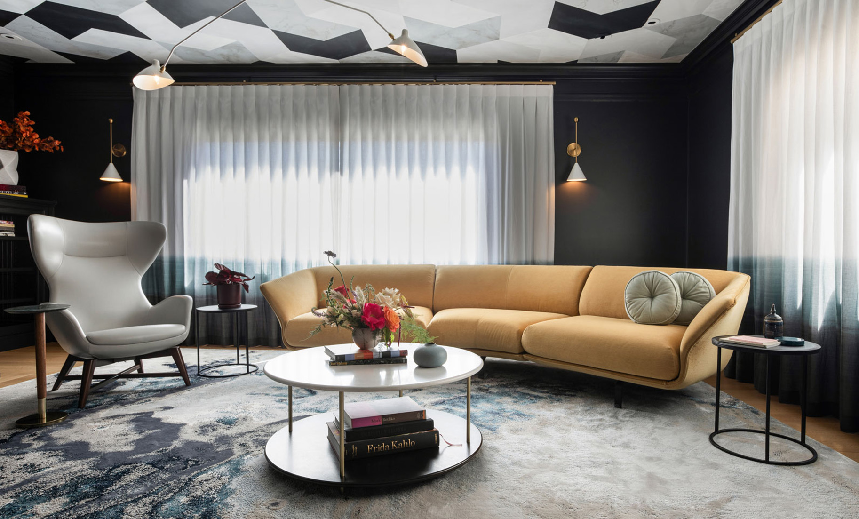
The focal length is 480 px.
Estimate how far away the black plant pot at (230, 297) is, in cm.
340.4
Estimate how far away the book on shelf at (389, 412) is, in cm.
183.6
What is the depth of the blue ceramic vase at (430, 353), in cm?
191.1
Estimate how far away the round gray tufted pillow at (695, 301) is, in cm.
278.5
